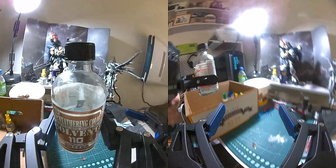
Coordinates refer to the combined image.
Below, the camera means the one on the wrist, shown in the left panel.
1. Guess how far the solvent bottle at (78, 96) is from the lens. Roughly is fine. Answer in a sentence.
It's roughly 7 centimetres from the lens.
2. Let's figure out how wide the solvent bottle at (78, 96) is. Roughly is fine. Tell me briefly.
Somewhere near 4 centimetres.
